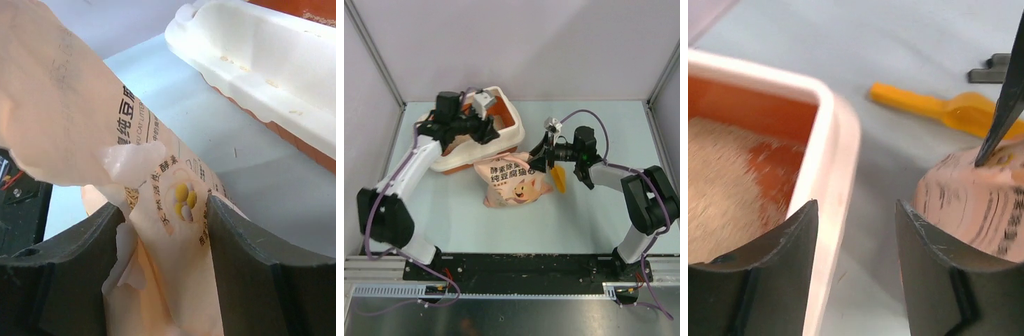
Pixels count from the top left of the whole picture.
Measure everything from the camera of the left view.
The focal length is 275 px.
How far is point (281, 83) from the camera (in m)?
0.242
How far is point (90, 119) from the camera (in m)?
0.120
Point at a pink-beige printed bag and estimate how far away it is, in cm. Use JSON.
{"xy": [171, 189], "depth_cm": 13.9}
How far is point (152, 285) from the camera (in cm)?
12.5
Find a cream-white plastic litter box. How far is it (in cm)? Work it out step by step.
Position in the image: (291, 78)
Edge pixels: (269, 121), (323, 25)
Size in the image = sqrt((323 - 269)**2 + (121 - 25)**2) = 110 px
True size ~ 8.5 cm
Depth = focal length * true size / size in the image = 275 * 8.5 / 110 = 21.2 cm
